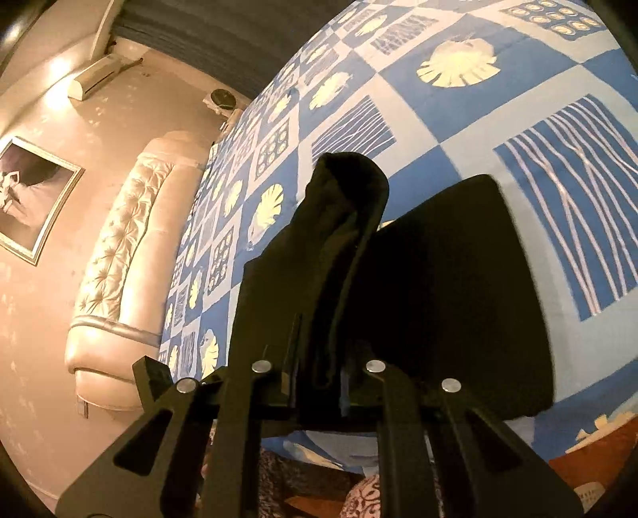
The black pants at pixel <451, 287> or the tufted cream headboard at pixel <128, 255>: which one is farther away from the camera? From the camera's viewpoint, the farther of the black pants at pixel <451, 287> and the tufted cream headboard at pixel <128, 255> is the tufted cream headboard.
The point at <264, 239> or the point at <461, 147>: which one is farther away from the camera? From the camera's viewpoint, the farther of the point at <264, 239> and the point at <461, 147> is the point at <264, 239>.
The point at <517, 178> or the point at <245, 106>: which one is farther away from the camera? From the camera's viewpoint, the farther of the point at <517, 178> and the point at <245, 106> is the point at <245, 106>.
The point at <186, 79> or the point at <452, 171>: which one is farther away from the camera? From the camera's viewpoint, the farther of the point at <186, 79> and the point at <452, 171> is the point at <186, 79>.
